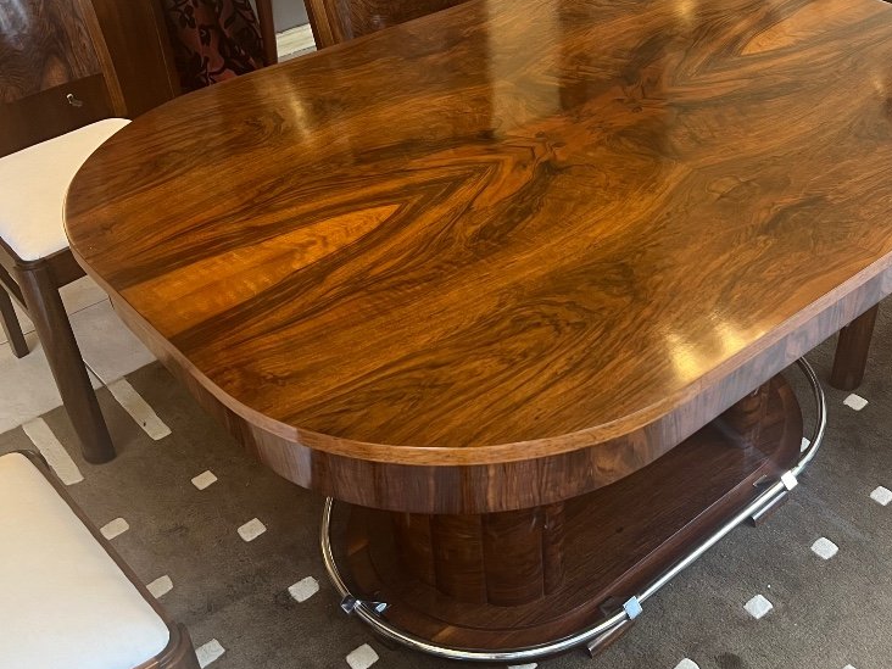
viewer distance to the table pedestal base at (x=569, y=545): 225.4 cm
